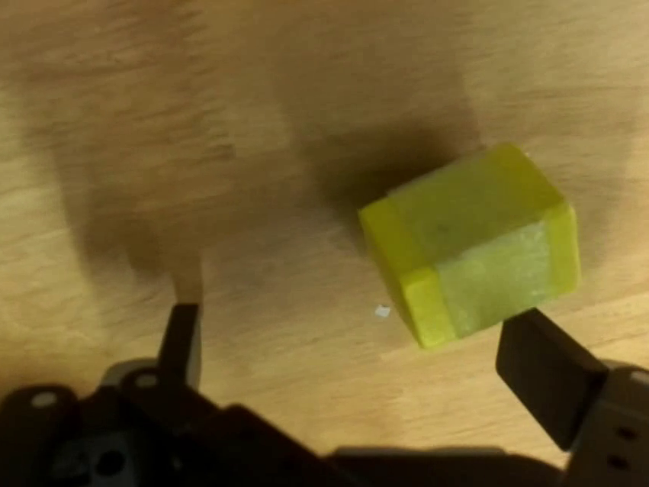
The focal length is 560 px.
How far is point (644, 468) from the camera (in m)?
0.083
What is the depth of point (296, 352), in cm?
18.6
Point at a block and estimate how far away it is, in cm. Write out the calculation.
Location: (470, 243)
Opposite edges: (443, 167), (510, 317)
Span in the image = √((510 − 443)² + (317 − 167)²) = 164 px
True span ≈ 3.9 cm
Distance = focal length × true span ÷ span in the image = 560 × 3.9 ÷ 164 = 13.3 cm
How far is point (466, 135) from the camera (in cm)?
15.4
